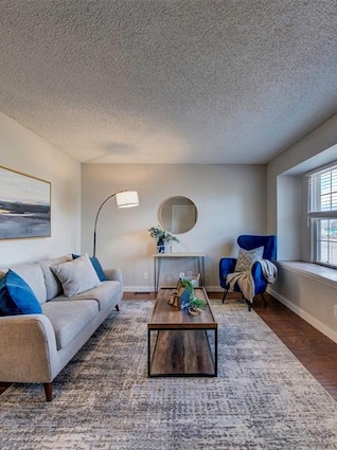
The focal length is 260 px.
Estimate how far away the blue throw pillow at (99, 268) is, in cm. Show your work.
Opposite edges: (92, 256), (104, 281)
Real span ≈ 36.3 cm
Apparent span = √((104 - 92)² + (281 - 256)²) = 28 px
Depth = focal length × real span / apparent span = 260 × 36.3 / 28 = 337.1 cm
